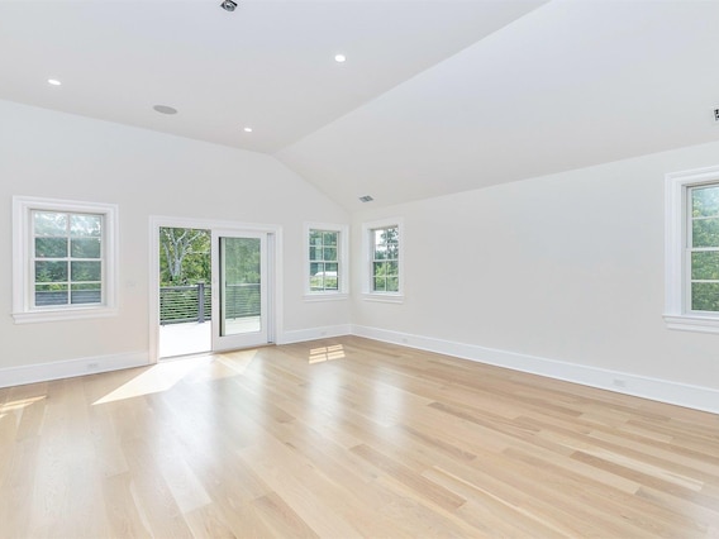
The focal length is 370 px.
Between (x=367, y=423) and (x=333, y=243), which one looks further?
(x=333, y=243)

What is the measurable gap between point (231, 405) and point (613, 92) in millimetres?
4563

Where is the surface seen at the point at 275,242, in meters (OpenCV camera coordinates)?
(-1.45, -0.47, 6.56)

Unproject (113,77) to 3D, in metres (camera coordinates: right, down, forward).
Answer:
(-2.44, -1.91, 3.83)

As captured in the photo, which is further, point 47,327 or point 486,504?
point 47,327

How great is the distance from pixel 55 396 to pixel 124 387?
607 mm

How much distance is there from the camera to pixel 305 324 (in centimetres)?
687

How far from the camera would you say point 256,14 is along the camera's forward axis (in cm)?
281

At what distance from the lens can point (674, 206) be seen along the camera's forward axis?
11.4ft

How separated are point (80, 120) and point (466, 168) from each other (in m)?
4.98

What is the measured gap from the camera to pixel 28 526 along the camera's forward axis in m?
2.02

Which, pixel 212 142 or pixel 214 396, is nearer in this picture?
pixel 214 396

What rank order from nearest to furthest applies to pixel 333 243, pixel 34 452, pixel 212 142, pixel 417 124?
pixel 34 452, pixel 417 124, pixel 212 142, pixel 333 243

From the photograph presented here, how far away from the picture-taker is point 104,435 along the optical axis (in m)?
3.09

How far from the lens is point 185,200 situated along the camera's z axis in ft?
18.5

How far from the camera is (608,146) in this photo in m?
3.71

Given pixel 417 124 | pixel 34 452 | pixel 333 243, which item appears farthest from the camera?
pixel 333 243

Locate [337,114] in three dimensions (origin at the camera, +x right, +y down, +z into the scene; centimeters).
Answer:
(-27, -195, 469)

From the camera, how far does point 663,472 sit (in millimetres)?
2324

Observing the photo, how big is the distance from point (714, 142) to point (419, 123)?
2.83 m

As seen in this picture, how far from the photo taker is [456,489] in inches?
88.1

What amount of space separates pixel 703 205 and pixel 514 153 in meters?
1.89

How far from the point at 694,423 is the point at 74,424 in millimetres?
5310
